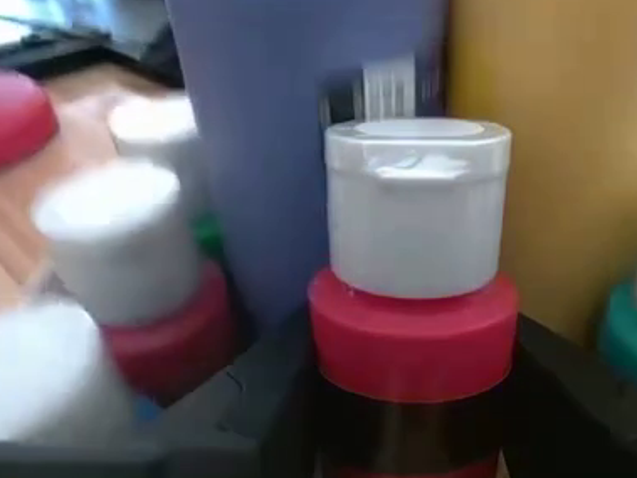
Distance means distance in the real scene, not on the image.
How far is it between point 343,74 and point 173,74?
1.298 ft

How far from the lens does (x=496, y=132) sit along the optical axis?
7.5cm

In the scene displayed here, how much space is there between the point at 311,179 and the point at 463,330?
37mm

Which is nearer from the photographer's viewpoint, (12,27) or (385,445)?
(385,445)

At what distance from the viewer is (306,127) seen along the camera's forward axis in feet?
0.289

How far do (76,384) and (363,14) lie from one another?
0.063m

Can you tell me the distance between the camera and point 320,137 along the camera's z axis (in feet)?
0.290

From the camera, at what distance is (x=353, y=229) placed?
0.076 metres

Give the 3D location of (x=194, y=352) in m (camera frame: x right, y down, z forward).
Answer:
(-0.024, 0.022, 0.109)

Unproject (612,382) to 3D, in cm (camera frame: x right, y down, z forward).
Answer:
(3.9, 1.9, 6.9)

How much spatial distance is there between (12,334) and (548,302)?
0.305ft

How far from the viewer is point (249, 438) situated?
58 millimetres

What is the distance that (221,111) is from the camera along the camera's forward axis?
9.5 centimetres

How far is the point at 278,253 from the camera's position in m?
0.103

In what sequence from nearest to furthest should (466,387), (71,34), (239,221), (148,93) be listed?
1. (466,387)
2. (239,221)
3. (148,93)
4. (71,34)

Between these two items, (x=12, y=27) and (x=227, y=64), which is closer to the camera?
(x=227, y=64)

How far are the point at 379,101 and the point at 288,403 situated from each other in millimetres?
48

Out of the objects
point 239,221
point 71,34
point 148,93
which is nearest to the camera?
point 239,221

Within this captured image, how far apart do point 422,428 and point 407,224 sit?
0.099 feet

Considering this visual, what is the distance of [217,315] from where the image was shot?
0.368 feet

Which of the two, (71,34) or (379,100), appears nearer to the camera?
(379,100)

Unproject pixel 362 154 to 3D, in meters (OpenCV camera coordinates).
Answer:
(0.006, -0.011, 0.071)

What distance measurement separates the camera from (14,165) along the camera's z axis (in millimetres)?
369
